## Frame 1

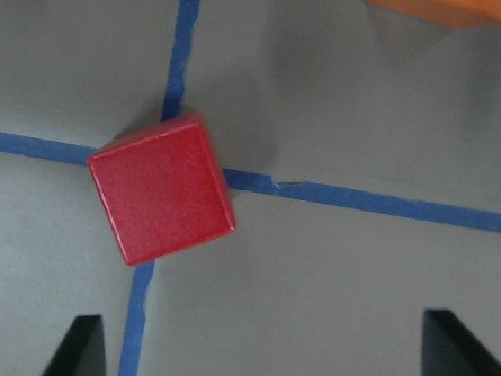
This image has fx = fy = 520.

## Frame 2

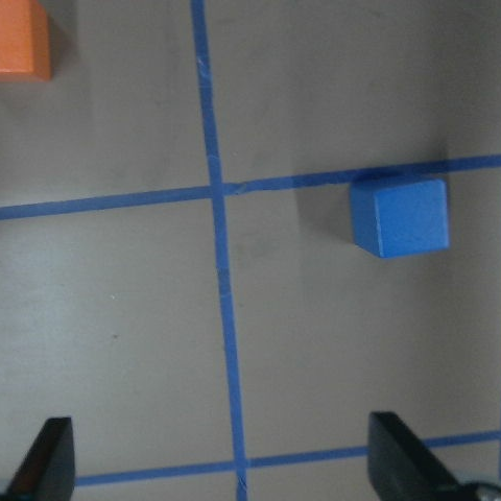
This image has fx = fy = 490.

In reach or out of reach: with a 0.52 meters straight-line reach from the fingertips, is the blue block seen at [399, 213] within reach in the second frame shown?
Yes
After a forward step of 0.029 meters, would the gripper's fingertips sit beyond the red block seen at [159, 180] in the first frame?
No
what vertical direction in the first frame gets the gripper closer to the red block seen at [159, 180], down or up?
Up
